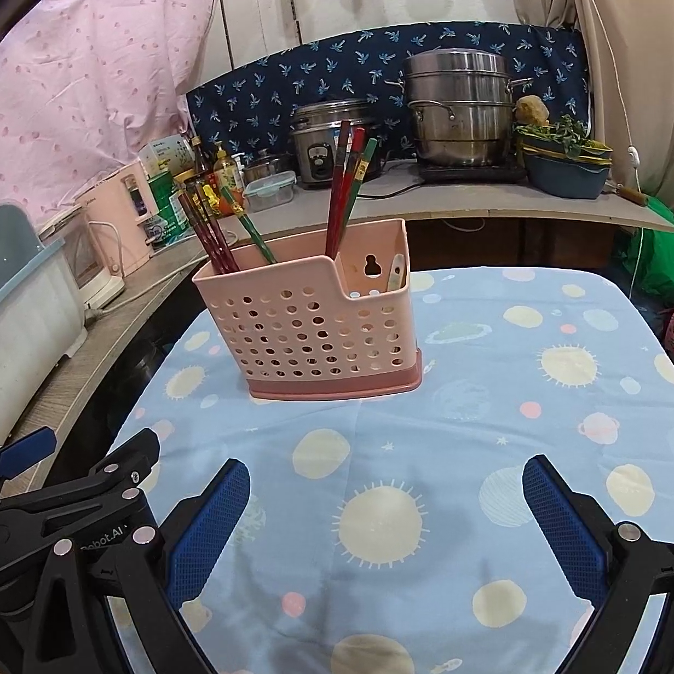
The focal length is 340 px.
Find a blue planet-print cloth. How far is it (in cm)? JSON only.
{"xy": [386, 566], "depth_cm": 20.4}
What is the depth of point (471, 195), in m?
0.673
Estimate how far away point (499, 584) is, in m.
0.181
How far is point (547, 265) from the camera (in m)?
0.783
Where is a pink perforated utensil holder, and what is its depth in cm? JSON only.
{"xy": [301, 339], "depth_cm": 28.5}
